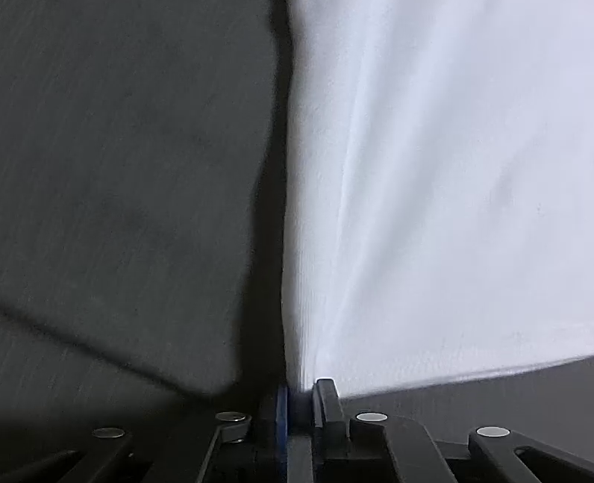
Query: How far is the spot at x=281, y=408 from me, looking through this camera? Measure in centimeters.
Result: 12.4
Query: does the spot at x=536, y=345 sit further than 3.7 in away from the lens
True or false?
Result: true
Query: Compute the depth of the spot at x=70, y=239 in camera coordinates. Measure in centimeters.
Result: 13.8
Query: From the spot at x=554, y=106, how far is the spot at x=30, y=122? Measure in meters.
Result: 0.205
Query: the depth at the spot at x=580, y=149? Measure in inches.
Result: 8.9
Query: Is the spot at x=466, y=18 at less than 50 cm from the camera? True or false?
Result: true
